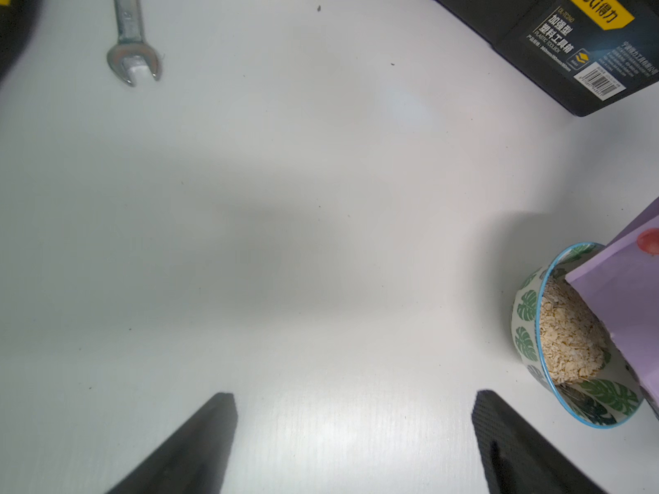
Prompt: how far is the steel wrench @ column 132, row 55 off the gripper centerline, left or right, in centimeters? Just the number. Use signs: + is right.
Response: -13.6

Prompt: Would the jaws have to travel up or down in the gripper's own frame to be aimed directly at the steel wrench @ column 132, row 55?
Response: up

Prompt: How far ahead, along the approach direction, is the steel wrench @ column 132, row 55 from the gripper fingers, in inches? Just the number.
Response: 5.5

